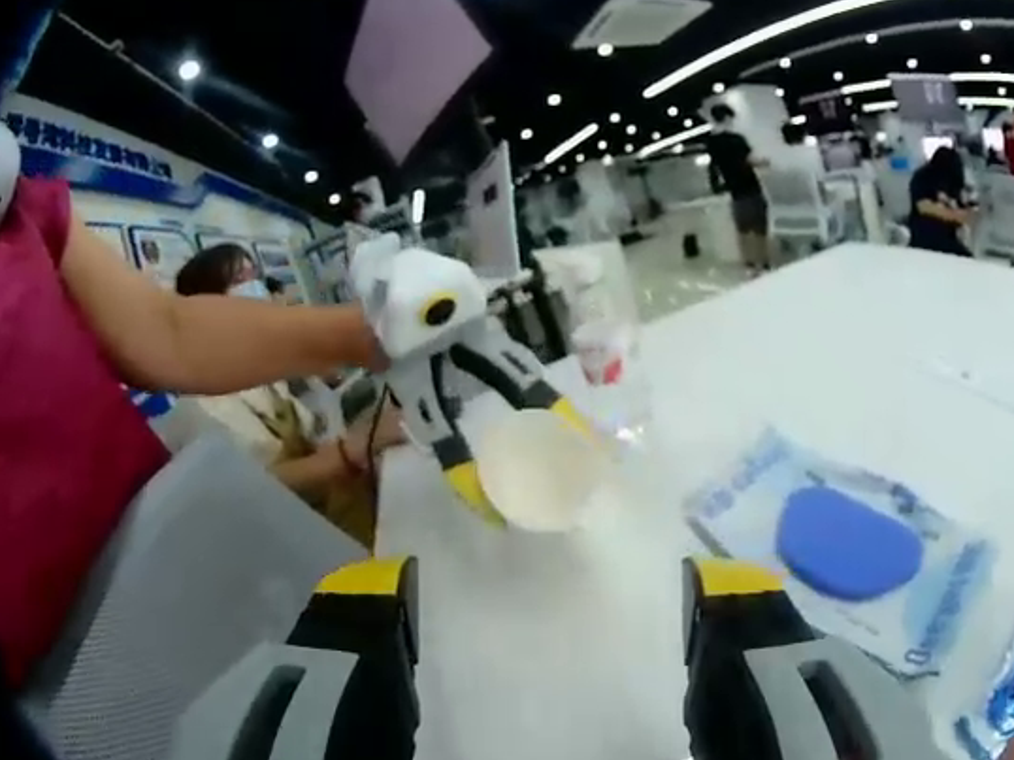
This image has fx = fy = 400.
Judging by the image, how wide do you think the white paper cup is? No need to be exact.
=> The white paper cup: about 3 inches.
